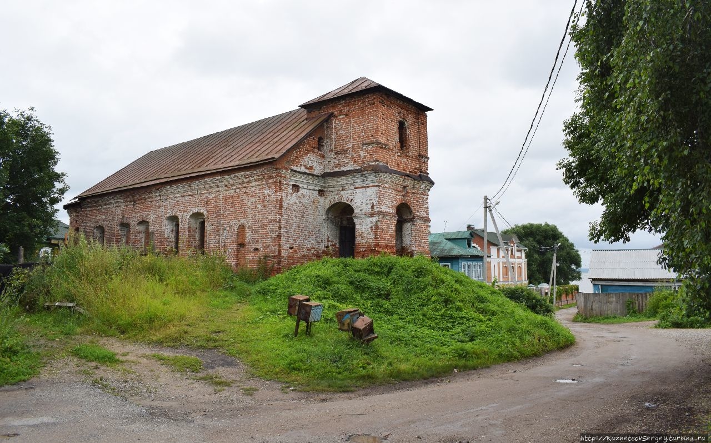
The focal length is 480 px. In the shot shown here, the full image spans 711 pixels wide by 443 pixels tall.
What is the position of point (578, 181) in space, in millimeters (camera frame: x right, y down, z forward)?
(5010, -898, 10781)

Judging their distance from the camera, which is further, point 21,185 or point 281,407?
point 21,185

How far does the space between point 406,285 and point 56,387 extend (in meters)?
7.69

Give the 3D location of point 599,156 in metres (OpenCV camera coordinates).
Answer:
(4.65, -1.24, 9.13)

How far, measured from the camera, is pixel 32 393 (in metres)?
6.36

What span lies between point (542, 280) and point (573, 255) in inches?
225

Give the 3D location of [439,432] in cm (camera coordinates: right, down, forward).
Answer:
(90, 227, 516)

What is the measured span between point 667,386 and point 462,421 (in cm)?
408

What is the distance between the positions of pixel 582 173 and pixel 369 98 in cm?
794

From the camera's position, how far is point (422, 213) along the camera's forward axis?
57.6 feet

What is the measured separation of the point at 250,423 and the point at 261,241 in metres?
10.3

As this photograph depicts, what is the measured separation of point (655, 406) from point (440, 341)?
12.8 ft

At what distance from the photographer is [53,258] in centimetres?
1320

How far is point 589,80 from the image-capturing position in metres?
8.03

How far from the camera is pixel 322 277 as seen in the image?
40.7 feet

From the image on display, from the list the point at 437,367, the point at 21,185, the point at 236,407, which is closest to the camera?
the point at 236,407

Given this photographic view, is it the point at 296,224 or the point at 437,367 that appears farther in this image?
the point at 296,224

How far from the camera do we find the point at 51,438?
4840 mm

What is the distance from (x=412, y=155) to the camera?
1745cm

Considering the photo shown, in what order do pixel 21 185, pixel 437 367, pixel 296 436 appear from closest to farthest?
1. pixel 296 436
2. pixel 437 367
3. pixel 21 185

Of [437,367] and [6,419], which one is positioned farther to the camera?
[437,367]

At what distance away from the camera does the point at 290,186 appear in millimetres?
15797

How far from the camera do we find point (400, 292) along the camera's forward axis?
38.8 ft
